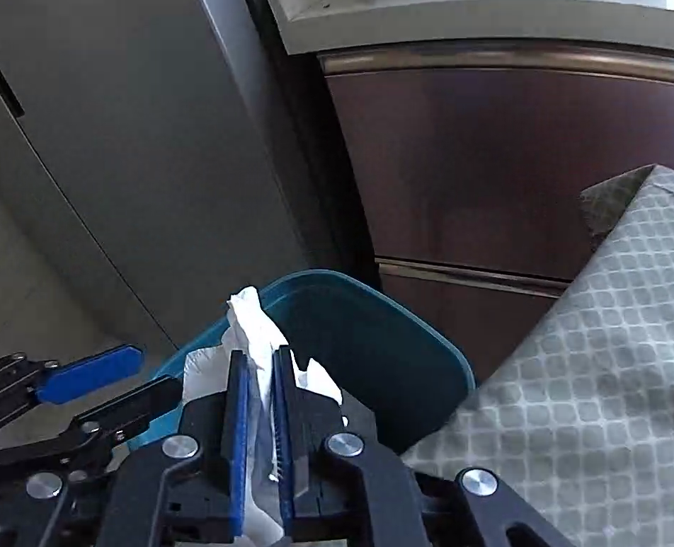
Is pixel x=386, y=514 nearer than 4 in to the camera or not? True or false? true
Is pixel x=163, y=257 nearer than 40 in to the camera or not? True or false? true
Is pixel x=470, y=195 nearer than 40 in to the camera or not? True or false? true
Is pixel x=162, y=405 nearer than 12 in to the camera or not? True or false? true
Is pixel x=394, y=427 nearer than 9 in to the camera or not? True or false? false
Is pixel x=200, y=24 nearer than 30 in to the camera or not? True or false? true
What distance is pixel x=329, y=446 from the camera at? 3.0 in
